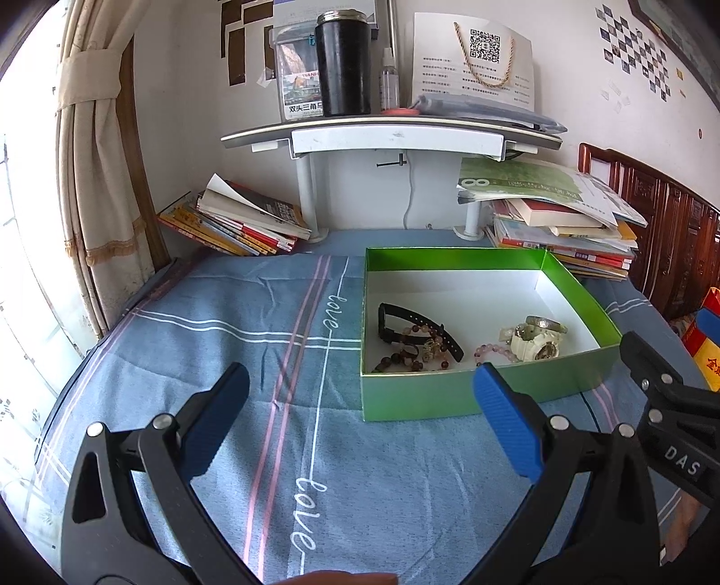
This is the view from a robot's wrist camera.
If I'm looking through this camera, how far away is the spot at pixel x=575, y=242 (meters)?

0.354 meters

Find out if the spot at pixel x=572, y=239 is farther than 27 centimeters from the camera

yes

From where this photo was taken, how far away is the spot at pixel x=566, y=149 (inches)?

19.1 inches

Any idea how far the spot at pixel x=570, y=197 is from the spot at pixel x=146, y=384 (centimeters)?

63.0 centimeters

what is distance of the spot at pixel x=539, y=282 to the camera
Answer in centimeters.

37.0 centimeters

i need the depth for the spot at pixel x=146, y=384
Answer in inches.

10.1 inches

